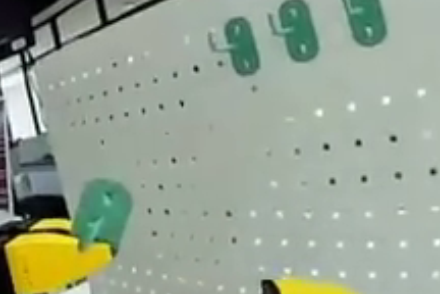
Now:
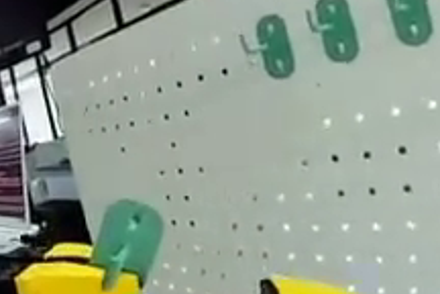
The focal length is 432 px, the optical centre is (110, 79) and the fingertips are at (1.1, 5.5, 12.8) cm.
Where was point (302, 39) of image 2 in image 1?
[266, 41]
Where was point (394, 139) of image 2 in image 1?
[355, 132]
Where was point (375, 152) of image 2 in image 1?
[336, 144]
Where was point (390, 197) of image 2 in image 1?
[351, 186]
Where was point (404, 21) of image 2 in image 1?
[360, 24]
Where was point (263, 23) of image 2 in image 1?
[231, 25]
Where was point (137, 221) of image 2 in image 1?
[110, 197]
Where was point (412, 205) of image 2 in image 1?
[374, 194]
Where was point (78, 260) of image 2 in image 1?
[59, 231]
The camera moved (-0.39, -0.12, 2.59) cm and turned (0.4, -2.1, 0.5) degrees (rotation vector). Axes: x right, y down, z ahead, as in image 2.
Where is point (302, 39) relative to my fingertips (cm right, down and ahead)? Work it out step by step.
Match in image 1: (266, 41)
Lens distortion: too large to triangulate
Estimated depth ~ 27.3 cm
Right of the camera ~ 13.1 cm
Down from the camera ~ -2.7 cm
From the fingertips = (right, down, depth) - fingertips = (13.1, -2.7, 27.3) - (1.1, 5.5, 12.8) = (12.0, -8.2, 14.5) cm
Between the fingers? no
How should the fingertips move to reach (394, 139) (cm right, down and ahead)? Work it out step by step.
Match in image 1: (355, 132)
Lens distortion: too large to triangulate
Estimated depth ~ 22.7 cm
Right of the camera ~ 17.8 cm
Down from the camera ~ 3.8 cm
From the fingertips = (right, down, depth) - fingertips = (17.8, 3.8, 22.7) - (1.1, 5.5, 12.8) = (16.7, -1.7, 9.9) cm
Between the fingers? no
